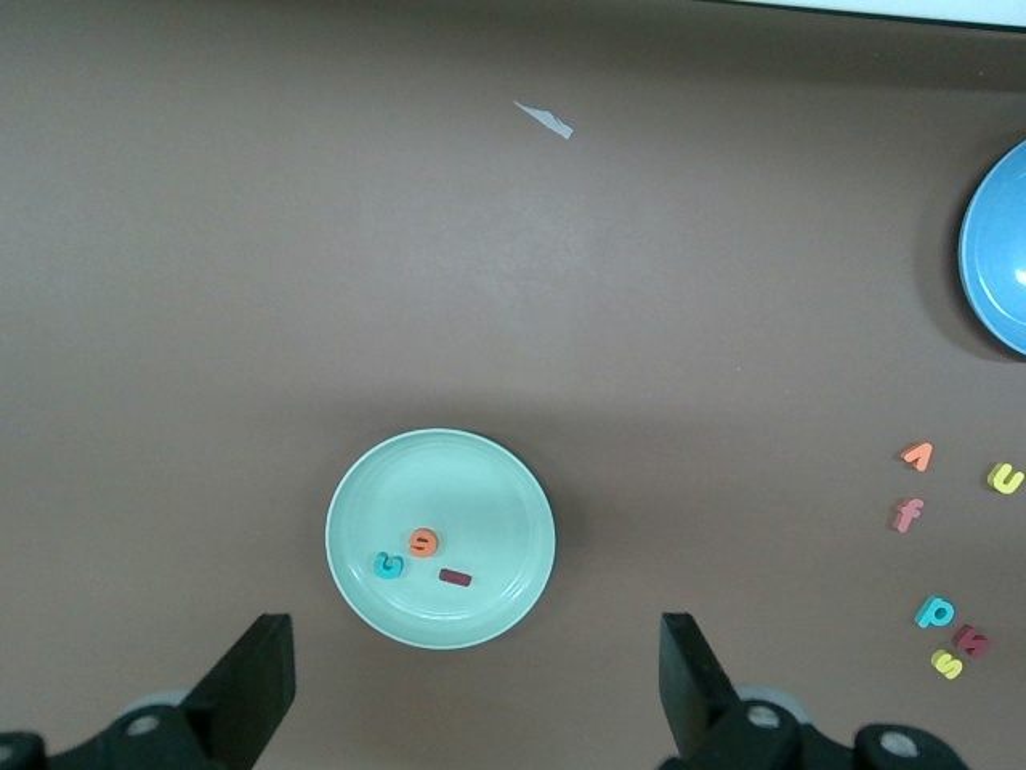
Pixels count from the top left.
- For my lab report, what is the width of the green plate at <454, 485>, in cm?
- 19.6 cm
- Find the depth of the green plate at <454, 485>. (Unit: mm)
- 547 mm
